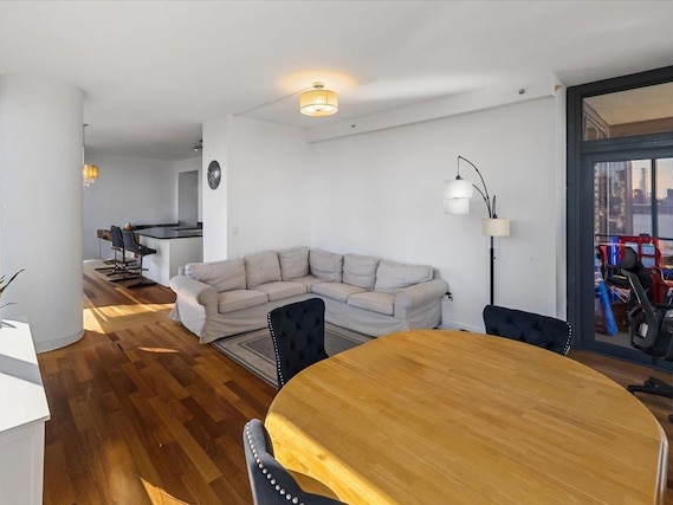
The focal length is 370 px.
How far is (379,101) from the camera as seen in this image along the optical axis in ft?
14.3

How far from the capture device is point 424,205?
476 centimetres

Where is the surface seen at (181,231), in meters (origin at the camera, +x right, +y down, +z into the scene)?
(-3.25, -0.45, 7.65)

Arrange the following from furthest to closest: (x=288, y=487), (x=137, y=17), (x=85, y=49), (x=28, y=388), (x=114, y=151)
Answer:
(x=114, y=151), (x=85, y=49), (x=137, y=17), (x=28, y=388), (x=288, y=487)

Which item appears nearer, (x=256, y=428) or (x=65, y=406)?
(x=256, y=428)

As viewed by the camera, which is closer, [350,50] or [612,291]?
[350,50]

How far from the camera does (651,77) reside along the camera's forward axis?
3.46 metres

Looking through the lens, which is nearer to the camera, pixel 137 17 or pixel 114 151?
pixel 137 17

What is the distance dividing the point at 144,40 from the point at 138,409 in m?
2.73

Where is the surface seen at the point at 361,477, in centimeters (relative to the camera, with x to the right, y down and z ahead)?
(7, 64, 106)

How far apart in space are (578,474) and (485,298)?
337 cm

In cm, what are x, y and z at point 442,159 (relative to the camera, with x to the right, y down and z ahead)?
(128, -113, 456)

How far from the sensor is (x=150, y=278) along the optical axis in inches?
282

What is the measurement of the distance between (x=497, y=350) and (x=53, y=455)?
8.58 feet

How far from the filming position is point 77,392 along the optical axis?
2.88 metres

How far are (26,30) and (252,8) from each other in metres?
1.71

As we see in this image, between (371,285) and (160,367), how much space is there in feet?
8.73

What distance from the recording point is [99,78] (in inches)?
138

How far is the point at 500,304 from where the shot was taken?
13.8ft

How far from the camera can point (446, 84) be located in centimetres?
382

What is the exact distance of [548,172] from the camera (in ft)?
12.4

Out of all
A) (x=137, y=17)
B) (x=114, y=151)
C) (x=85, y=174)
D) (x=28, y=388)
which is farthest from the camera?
(x=114, y=151)

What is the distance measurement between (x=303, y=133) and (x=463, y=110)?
2.64 m
